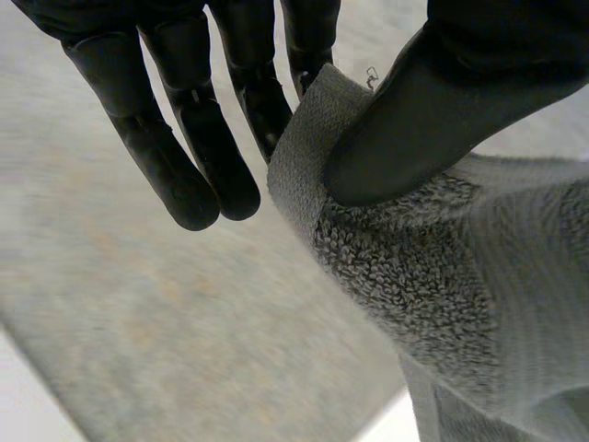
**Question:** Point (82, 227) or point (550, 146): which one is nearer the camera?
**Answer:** Point (82, 227) is nearer the lens.

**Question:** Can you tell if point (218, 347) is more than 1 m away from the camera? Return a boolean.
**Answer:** false

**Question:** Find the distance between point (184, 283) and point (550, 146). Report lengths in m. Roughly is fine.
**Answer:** About 0.84 m apart.

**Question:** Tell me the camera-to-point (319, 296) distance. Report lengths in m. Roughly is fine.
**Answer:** Around 0.71 m.

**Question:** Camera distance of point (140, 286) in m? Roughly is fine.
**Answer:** That's 0.67 m.

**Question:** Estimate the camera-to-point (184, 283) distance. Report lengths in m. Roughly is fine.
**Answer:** I'd estimate 0.68 m.

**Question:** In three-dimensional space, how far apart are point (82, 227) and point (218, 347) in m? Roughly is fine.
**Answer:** 0.34 m

